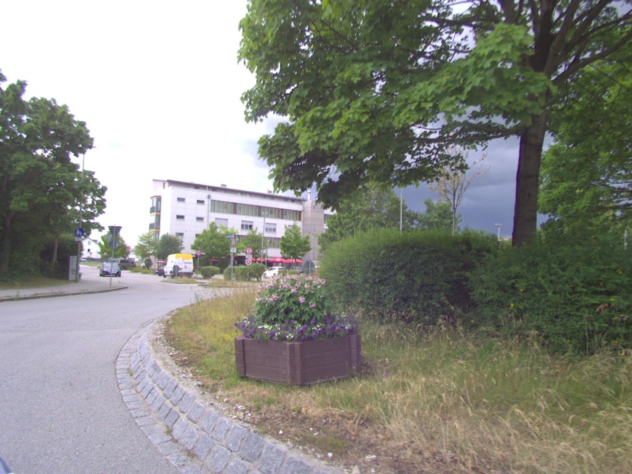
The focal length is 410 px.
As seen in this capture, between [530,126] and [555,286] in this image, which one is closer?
[555,286]

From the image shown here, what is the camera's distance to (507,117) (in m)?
3.94

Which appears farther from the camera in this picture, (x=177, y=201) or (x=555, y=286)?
(x=177, y=201)

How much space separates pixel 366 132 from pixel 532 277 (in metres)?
2.81

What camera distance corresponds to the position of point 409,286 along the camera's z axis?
6.08 m

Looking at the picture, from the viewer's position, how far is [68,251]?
27.2 m

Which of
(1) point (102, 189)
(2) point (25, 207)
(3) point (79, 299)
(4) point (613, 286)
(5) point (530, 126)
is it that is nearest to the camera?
(4) point (613, 286)

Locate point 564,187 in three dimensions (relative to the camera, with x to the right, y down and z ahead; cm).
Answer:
(741, -143, 1257)

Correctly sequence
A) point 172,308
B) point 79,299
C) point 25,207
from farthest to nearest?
point 25,207, point 79,299, point 172,308

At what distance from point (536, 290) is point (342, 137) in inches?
116

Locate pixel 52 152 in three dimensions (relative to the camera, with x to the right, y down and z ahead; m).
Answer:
(-11.91, -3.72, 17.77)

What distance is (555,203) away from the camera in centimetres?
1299

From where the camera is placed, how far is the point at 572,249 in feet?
17.3

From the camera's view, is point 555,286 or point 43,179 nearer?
point 555,286

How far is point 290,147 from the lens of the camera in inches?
207

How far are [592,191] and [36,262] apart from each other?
27504 mm

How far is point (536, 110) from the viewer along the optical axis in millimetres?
3746

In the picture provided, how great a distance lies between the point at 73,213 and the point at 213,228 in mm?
35037

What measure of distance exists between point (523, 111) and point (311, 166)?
2583 mm

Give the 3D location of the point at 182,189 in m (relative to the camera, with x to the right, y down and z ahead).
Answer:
(-22.71, -7.83, 67.89)

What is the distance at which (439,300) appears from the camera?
6089mm

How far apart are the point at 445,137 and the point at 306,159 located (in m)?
2.08

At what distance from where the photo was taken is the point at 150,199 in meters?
69.4
